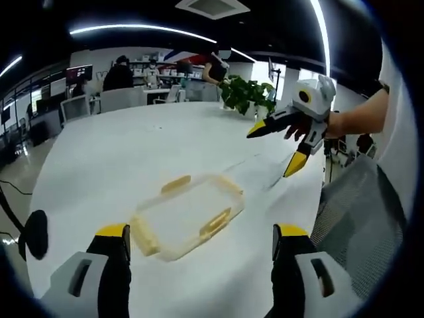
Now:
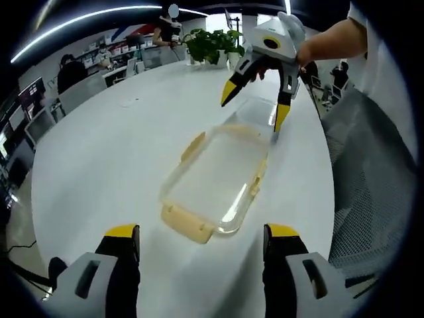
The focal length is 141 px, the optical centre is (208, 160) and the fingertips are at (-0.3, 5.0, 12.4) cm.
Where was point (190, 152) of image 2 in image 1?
[171, 188]
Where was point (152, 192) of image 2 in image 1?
[130, 206]
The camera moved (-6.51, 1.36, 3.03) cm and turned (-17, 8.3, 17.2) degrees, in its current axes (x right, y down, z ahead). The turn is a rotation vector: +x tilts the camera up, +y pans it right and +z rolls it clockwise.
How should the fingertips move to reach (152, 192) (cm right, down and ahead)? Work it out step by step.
In image 1: (130, 206)
Lens distortion: too large to triangulate
Depth by eye ≈ 17.8 cm
Right of the camera ≈ -7.7 cm
Down from the camera ≈ 4.3 cm
Offset = (right, down, depth) − fingertips = (-7.7, 4.3, 17.8) − (-0.3, 5.0, 12.4) = (-7.4, -0.7, 5.4) cm
Would closing now pinch that exact spot? no
